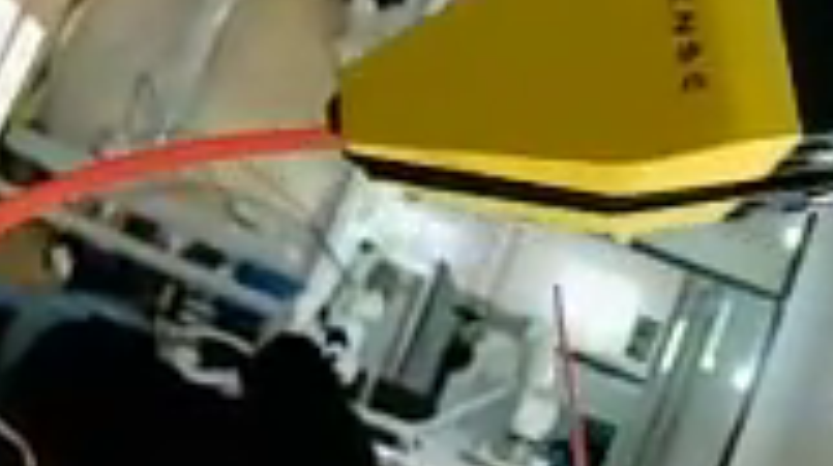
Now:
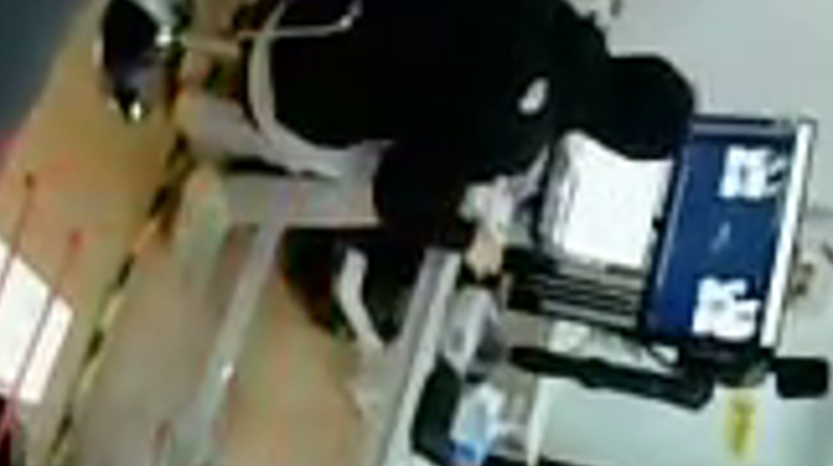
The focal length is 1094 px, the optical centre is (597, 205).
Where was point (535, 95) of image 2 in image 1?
out of view
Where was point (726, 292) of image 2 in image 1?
hidden
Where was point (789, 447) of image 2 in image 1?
hidden
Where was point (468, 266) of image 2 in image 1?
out of view
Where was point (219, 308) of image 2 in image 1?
out of view
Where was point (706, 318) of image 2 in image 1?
hidden
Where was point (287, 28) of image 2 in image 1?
out of view
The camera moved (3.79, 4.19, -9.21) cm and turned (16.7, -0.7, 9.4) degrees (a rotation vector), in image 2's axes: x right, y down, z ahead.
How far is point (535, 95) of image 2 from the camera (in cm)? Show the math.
In image 1: out of view, so can't triangulate
Depth by eye ≈ 192.8 cm
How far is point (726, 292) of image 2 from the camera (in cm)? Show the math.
In image 1: hidden, so can't triangulate
Depth by eye ≈ 263.3 cm
